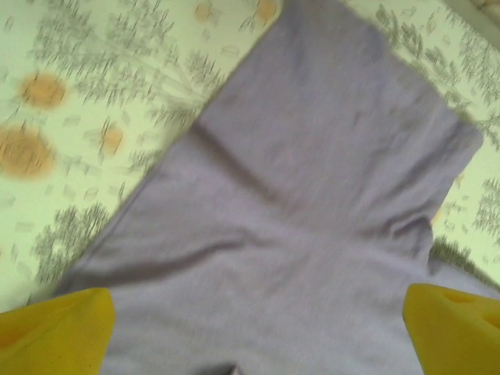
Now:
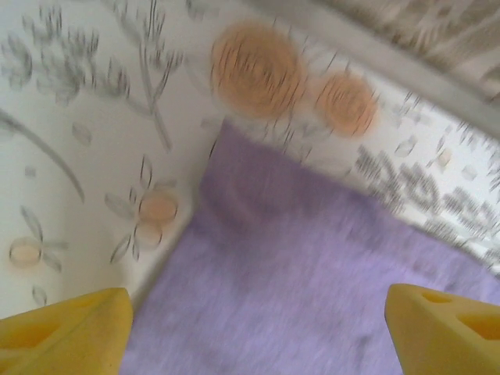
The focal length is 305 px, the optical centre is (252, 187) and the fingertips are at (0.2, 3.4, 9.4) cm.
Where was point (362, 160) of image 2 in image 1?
[380, 12]
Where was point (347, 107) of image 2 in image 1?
out of view
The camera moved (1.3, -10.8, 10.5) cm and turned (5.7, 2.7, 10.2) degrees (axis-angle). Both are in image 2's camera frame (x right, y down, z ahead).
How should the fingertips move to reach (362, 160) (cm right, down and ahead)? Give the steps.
Match in image 1: (380, 12)
Lens distortion: small
Corrected for the turn = (380, 12) rotated by (-5.7, -2.7, -10.2) degrees = (329, 36)
Shift in y = 36 - 160 = -124 px
Pixels from centre = 36 - 187 = -151 px
Depth = (focal length * move down - pixels from centre * move ahead) / shift = (305 * (-10.8) - (-151) * 10.5) / (-124) = (-3294 - (-1585.5)) / (-124) = -1708.5 / (-124) = 13.8 cm
Right of the camera = (x - centre x) * depth / focal length = (362 - 252) * 13.8 / 305 = 5.0 cm
Down from the camera = (y - centre y) * depth / focal length = (160 - 187) * 13.8 / 305 = -1.2 cm
From the fingertips = (right, down, depth) - fingertips = (5.0, -1.2, 13.8) - (0.2, 3.4, 9.4) = (4.8, -4.6, 4.4) cm
If I closed now, would that point be between the fingertips? no
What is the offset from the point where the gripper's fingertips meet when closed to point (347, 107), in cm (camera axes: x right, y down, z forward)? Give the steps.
Match in image 1: out of view, so can't triangulate
Depth: about 13.1 cm
Right of the camera = (x - centre x) * depth / focal length = (347 - 252) * 13.1 / 305 = 4.1 cm
Down from the camera = (y - centre y) * depth / focal length = (107 - 187) * 13.1 / 305 = -3.4 cm
From the fingertips = (right, down, depth) - fingertips = (4.1, -3.4, 13.1) - (0.2, 3.4, 9.4) = (3.9, -6.8, 3.7) cm
If I closed now, would that point be between the fingertips? no
